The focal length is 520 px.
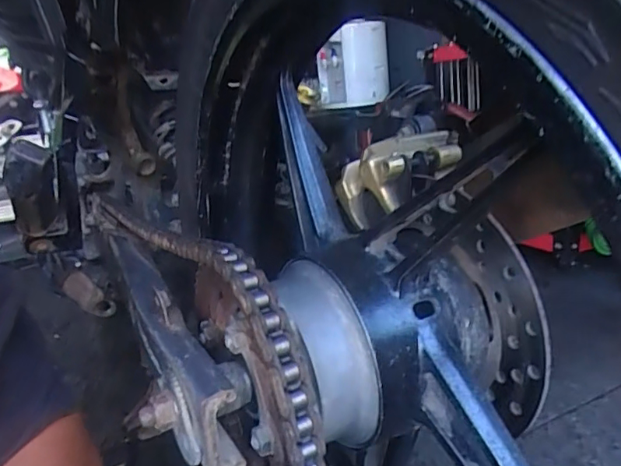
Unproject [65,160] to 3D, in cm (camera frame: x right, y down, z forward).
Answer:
(-19.7, -5.9, 41.5)

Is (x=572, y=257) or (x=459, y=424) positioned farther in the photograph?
(x=572, y=257)

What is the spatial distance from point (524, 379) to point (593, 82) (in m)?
0.22

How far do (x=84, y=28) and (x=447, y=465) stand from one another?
654 mm

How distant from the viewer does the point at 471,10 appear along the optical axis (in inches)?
6.94

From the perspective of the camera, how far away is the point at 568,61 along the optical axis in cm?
14.5

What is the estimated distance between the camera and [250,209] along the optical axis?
509 mm

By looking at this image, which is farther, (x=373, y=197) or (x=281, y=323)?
(x=373, y=197)

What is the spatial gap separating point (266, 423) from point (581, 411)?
0.64 meters

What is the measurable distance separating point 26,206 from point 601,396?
2.601 ft

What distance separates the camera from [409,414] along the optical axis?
0.987ft

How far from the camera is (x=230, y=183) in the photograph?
0.48 meters

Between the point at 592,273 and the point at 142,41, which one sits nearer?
the point at 142,41

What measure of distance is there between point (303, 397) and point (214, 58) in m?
0.26

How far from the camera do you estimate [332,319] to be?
295 mm

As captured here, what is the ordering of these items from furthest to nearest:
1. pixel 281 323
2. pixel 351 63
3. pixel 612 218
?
pixel 351 63 → pixel 281 323 → pixel 612 218

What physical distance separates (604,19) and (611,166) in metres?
0.04

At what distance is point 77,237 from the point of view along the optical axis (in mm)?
474

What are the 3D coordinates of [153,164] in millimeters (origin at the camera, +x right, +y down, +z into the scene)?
(-201, -87, 661)

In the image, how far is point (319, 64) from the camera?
7.381 feet

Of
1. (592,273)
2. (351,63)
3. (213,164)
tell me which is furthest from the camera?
(351,63)

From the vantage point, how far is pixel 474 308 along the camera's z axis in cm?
32.1

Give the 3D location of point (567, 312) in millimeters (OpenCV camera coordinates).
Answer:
(536, 165, 1073)
